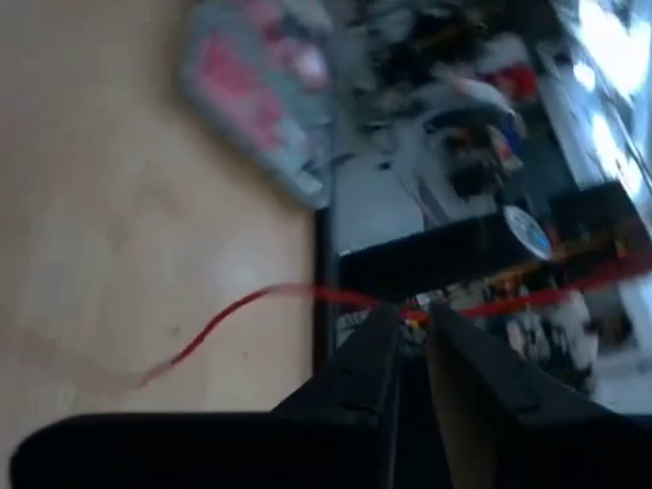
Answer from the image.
**Question:** What is the distance between the camera and the point at (x=159, y=219)? No need to be exact. Don't use digits.
**Answer:** thirty-one centimetres

**Question:** please estimate depth for the point at (x=16, y=98)
No need to be exact. Don't use digits.
**Answer:** twenty-five centimetres

**Question:** Is it more than 20 centimetres from the camera to the point at (x=146, y=112)? (Y/N)
**Answer:** Y

**Question:** What's the depth of the point at (x=218, y=219) in this frame? No need to be exact. Don't use digits.
**Answer:** thirty-seven centimetres

**Question:** Guess how far the point at (x=309, y=375) is from the lens. No need to be exact. Don't use digits.
**Answer:** forty-one centimetres

**Question:** I need the actual distance from the point at (x=470, y=232) to the point at (x=159, y=76), not the on-screen one. No need to be exact. Don't use digits.
**Answer:** seventy centimetres

**Question:** The point at (x=16, y=98) to the point at (x=309, y=375), how far? No need to be exact. Don't use digits.
**Answer:** thirty centimetres

**Question:** I want to know how far the point at (x=159, y=76) is from the camera. No need to be exact. Don't use digits.
**Answer:** thirty-five centimetres

